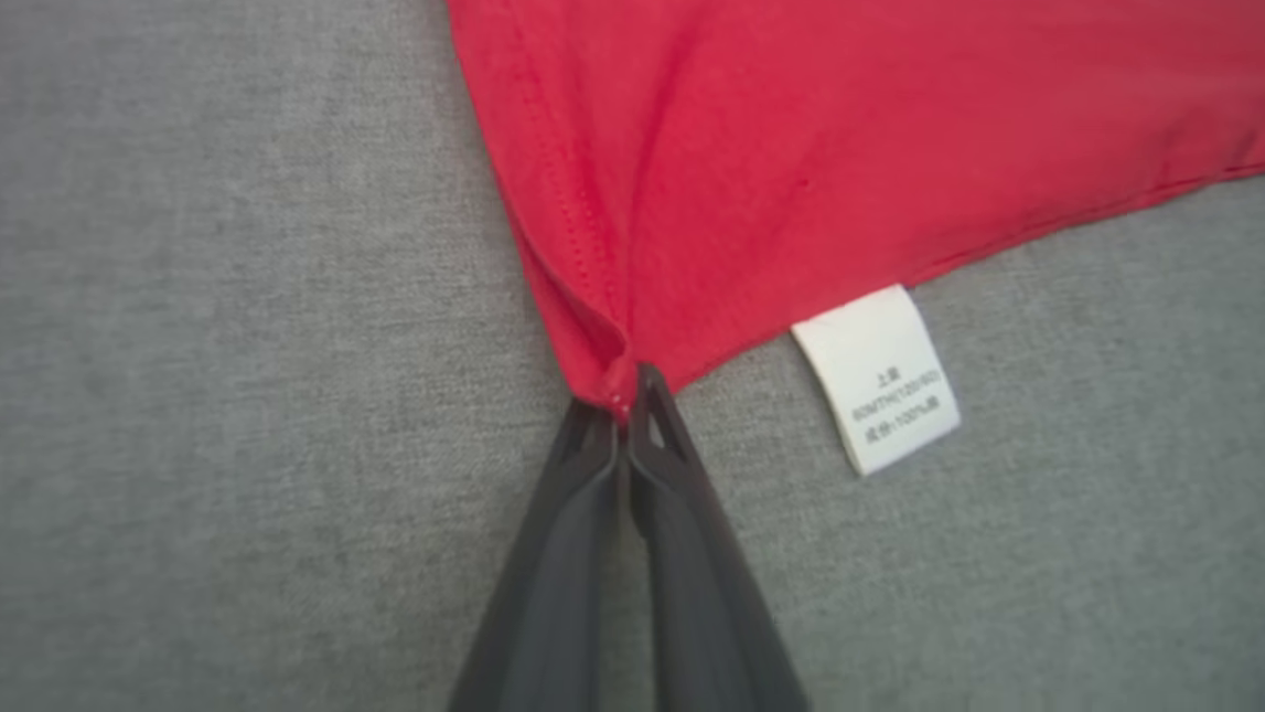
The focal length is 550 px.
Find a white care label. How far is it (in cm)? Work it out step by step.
Pixel: (877, 379)
Endpoints: (847, 303), (914, 452)
Size in the image = √((914 - 847)² + (452 - 303)²) = 163 px
Physical size ≈ 3.1 cm
Depth = focal length · physical size / size in the image = 550 · 3.1 / 163 = 10.5 cm
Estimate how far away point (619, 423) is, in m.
0.086
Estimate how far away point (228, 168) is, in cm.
10.1
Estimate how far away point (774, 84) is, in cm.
12.4
